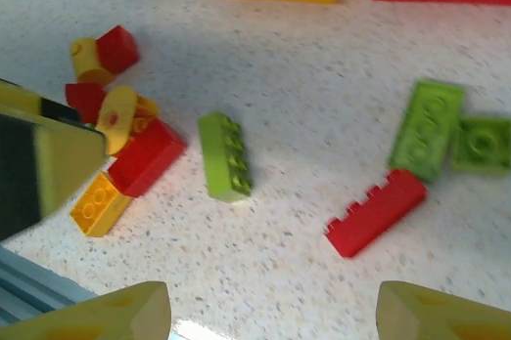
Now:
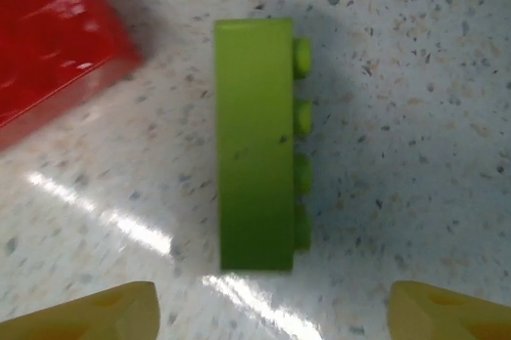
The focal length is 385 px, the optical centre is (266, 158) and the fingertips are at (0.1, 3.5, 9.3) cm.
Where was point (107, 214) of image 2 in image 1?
[180, 209]
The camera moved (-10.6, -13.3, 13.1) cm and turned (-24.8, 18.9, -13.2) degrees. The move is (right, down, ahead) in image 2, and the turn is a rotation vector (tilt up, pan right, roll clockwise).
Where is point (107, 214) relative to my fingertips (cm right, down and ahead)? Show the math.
Same point in image 1: (180, 209)
Lens distortion: small
Corrected for the turn = (180, 209) rotated by (24.8, -18.9, 13.2) degrees = (30, -10)
Parallax in y = -10 - 214 = -224 px
Pixels from centre = -10 - 158 = -168 px
Depth = (focal length * move down - pixels from centre * move ahead) / parallax = (385 * (-13.3) - (-168) * 13.1) / (-224) = (-5120.5 - (-2200.8)) / (-224) = -2919.7 / (-224) = 13.0 cm
Right of the camera = (x - centre x) * depth / focal length = (107 - 266) * 13.0 / 385 = -5.4 cm
Down from the camera = (y - centre y) * depth / focal length = (214 - 158) * 13.0 / 385 = 1.9 cm
From the fingertips = (right, down, depth) - fingertips = (-5.4, 1.9, 13.0) - (0.1, 3.5, 9.3) = (-5.5, -1.6, 3.7) cm
Between the fingers? no
